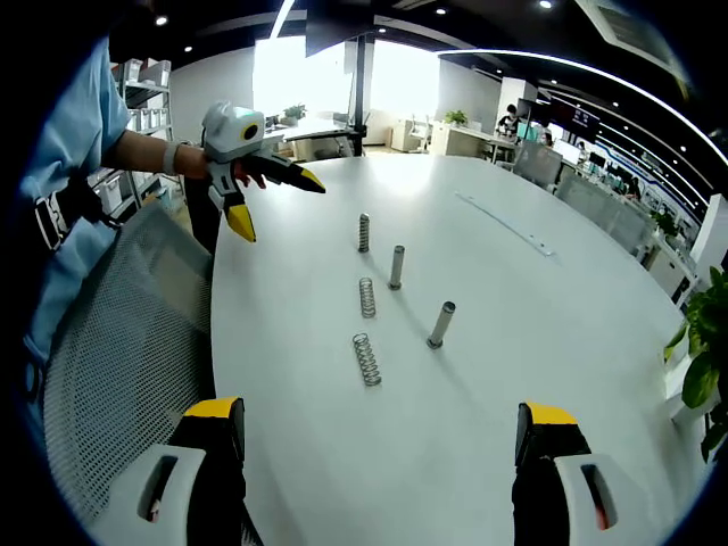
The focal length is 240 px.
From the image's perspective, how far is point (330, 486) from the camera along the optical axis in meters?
0.14

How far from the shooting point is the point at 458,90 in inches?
136.80

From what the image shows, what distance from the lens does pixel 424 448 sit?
168 mm

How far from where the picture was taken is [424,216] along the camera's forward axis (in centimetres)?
45.9

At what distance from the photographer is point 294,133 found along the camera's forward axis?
0.82 meters

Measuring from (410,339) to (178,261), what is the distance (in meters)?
0.36

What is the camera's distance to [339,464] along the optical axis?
0.16 metres

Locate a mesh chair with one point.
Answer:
(115,354)

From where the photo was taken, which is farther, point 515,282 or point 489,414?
point 515,282

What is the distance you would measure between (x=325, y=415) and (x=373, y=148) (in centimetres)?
488.5

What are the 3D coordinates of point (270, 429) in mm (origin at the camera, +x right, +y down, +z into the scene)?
(-91, 122, 171)

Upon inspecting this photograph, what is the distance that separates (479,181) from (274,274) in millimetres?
717

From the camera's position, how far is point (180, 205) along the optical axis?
7.341 feet

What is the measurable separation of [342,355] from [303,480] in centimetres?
12.8

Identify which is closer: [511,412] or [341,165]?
[511,412]

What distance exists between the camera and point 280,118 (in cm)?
302.0

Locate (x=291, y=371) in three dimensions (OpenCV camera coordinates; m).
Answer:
(-0.080, 0.079, 0.215)

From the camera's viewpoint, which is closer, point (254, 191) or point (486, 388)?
point (486, 388)
